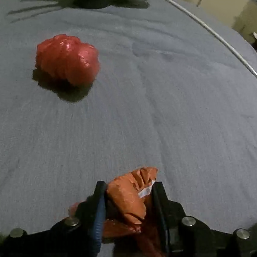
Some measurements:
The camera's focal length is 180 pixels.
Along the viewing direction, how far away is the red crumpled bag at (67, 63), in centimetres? Around 16.0 cm.
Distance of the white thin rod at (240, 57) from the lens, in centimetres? The camera is 33.9 cm from the white thin rod at (240, 57).
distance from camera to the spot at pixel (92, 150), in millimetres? The camera is 157 mm from the spot at pixel (92, 150).
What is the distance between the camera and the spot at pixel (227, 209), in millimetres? Somewhere near 156 mm.
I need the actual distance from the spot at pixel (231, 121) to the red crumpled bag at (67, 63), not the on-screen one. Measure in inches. Somewhere around 8.3 in.
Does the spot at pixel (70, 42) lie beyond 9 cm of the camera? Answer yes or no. Yes.
